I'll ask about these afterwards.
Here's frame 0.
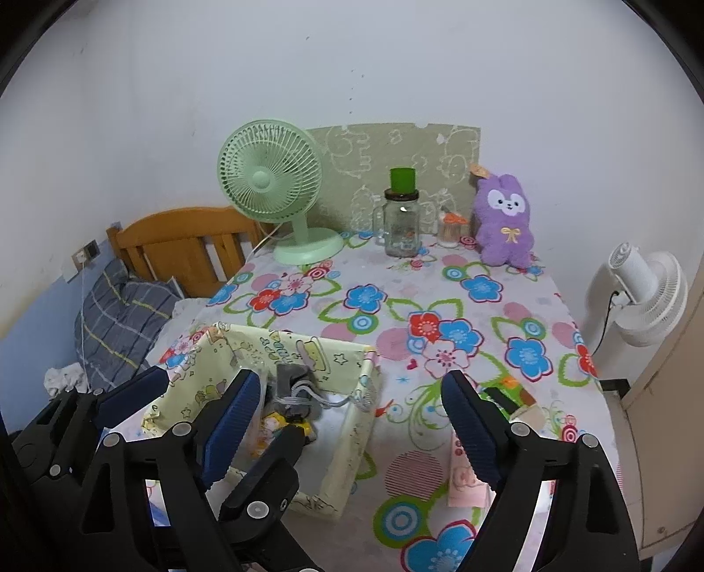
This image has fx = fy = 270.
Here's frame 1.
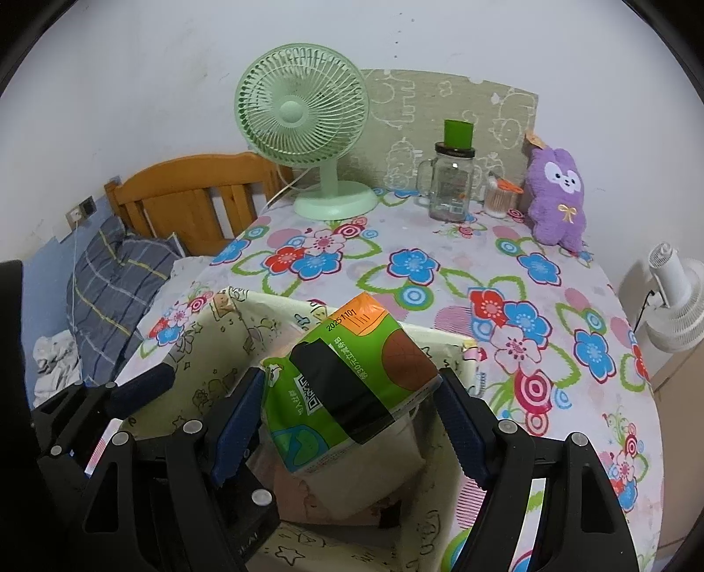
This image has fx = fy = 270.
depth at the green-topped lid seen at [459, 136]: 36 centimeters.
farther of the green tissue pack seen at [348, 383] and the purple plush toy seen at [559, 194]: The purple plush toy.
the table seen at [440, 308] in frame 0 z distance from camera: 43 centimeters.
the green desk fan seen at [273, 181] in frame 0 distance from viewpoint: 44 centimeters.
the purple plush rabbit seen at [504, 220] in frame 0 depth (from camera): 48 centimeters.
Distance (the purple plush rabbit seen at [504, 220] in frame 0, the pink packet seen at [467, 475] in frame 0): 48 centimeters.
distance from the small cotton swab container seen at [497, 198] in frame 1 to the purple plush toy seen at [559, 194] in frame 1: 13 centimeters.
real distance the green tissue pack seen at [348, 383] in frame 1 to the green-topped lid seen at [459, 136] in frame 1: 44 centimeters.
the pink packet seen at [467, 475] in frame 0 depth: 21 centimeters.
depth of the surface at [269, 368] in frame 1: 12 centimeters.
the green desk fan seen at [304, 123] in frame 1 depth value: 33 centimeters.
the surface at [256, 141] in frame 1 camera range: 37 centimeters.
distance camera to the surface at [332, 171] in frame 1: 48 centimeters.
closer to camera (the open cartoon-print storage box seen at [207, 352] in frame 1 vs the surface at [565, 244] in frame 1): The open cartoon-print storage box seen at [207, 352] in frame 1.
